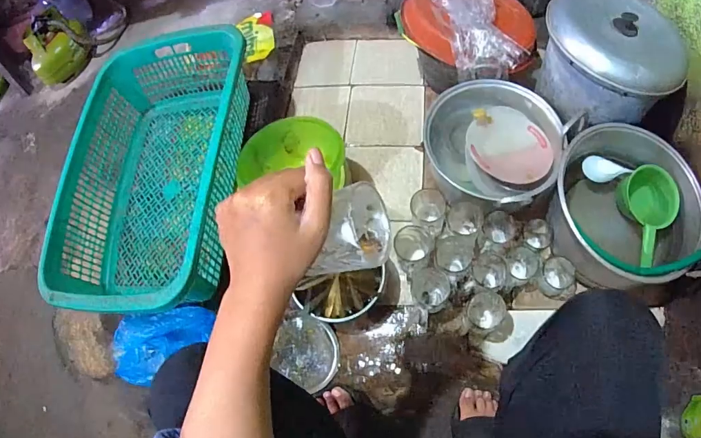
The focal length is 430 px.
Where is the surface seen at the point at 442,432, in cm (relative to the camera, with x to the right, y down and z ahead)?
(16.2, 39.7, 70.8)

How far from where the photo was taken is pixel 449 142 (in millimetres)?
892

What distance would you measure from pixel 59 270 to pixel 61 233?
78 millimetres

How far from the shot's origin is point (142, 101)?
1019 mm

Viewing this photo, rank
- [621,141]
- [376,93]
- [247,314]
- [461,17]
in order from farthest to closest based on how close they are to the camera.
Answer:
[376,93] > [461,17] > [621,141] > [247,314]

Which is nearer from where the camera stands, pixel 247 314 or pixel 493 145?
pixel 247 314

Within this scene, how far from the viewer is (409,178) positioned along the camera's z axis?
1.012 metres

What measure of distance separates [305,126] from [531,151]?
48.6 cm

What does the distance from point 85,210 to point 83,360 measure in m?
0.357

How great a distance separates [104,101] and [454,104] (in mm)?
840

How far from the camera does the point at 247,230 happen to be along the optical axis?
31.3 cm

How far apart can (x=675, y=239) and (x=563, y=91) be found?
41.6 centimetres

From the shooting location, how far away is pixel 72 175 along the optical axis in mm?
812

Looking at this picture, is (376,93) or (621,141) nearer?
(621,141)

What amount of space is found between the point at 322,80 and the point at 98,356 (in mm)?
912

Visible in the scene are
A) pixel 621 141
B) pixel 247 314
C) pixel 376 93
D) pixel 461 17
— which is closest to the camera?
pixel 247 314

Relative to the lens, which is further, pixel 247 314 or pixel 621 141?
pixel 621 141

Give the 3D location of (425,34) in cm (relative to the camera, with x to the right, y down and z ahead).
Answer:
(14.8, -41.8, 88.2)

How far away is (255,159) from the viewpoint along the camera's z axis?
2.950 ft

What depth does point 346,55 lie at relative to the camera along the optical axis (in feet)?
3.840

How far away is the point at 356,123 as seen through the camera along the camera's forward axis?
1074 mm

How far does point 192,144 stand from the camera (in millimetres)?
999

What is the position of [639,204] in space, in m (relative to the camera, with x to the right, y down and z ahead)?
(0.659, -0.055, 0.819)
